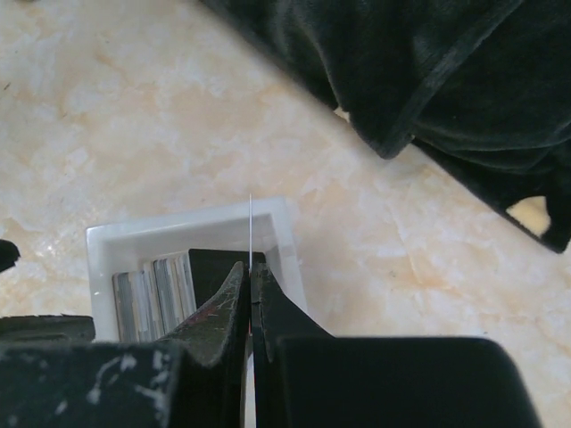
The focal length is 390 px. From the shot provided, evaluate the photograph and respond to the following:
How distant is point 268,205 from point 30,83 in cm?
24.5

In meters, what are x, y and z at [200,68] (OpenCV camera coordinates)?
(-0.076, -0.129, 0.338)

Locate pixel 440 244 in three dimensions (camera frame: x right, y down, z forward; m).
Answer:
(0.129, 0.026, 0.329)

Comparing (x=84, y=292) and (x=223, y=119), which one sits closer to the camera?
(x=84, y=292)

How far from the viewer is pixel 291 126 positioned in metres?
0.337

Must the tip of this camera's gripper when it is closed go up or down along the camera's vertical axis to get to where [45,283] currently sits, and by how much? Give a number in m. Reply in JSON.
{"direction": "down", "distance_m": 0.031}

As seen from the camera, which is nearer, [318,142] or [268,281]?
[268,281]

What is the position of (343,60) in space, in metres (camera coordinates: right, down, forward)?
(0.038, -0.100, 0.253)

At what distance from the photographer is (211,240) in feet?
0.794

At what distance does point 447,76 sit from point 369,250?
0.141 m

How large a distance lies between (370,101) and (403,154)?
9.3 centimetres

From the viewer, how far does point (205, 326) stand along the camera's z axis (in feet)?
0.277

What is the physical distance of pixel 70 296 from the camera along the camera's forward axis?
0.279 metres

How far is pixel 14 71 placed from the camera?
0.314 m

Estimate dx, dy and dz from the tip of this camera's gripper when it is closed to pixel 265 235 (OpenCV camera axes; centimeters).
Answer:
(-0.1, -0.7, 10.0)

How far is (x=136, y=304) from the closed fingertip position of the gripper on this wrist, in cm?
10.7

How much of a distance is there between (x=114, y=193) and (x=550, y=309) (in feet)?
1.216

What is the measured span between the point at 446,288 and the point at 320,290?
0.105m

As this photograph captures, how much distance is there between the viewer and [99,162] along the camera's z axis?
1.004ft

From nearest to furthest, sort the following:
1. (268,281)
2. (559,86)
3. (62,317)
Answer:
(268,281) → (62,317) → (559,86)

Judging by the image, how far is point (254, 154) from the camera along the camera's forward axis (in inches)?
12.83

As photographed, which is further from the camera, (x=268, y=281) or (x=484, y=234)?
(x=484, y=234)

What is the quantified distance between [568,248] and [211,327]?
0.370 metres

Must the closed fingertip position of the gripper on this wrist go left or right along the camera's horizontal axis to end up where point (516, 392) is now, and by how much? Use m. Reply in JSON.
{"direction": "right", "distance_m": 0.032}

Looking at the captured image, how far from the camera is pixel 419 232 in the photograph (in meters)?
0.330

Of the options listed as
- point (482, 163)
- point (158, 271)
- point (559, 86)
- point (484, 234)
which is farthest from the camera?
point (484, 234)

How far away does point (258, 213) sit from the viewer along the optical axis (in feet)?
0.766
